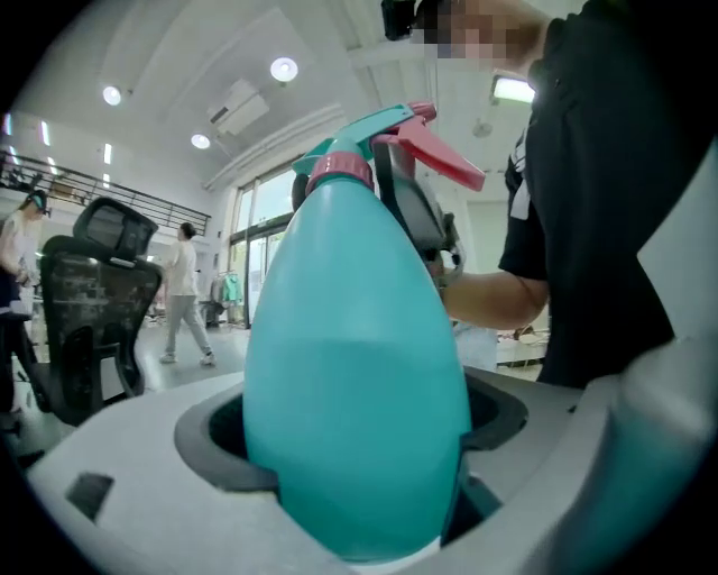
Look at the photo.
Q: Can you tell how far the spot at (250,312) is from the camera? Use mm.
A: It's roughly 3825 mm from the lens.
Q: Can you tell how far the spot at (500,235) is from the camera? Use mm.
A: It's roughly 2073 mm from the lens.
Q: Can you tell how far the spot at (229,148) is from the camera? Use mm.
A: It's roughly 3229 mm from the lens.
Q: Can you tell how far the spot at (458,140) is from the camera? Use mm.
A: It's roughly 1497 mm from the lens.
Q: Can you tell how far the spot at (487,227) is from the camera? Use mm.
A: It's roughly 2140 mm from the lens.
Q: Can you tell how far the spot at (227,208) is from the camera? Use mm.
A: It's roughly 3871 mm from the lens.
